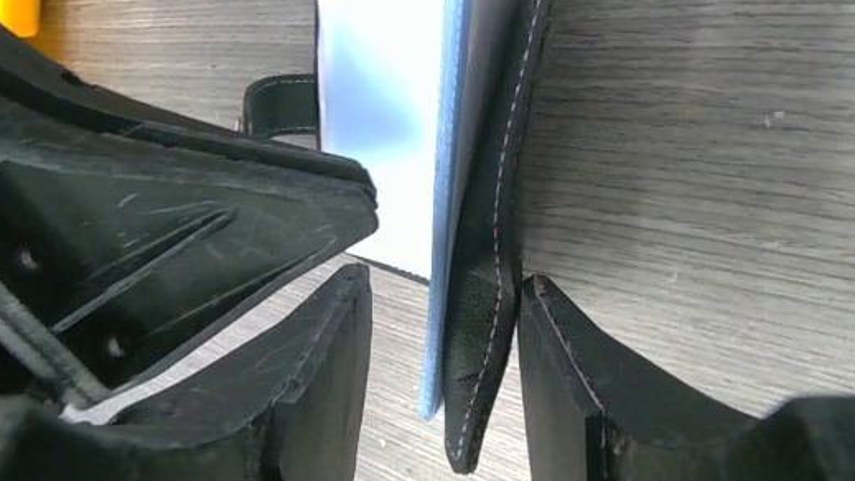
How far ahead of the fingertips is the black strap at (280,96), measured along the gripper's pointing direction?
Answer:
95 mm
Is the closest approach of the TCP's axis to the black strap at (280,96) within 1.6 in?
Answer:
No
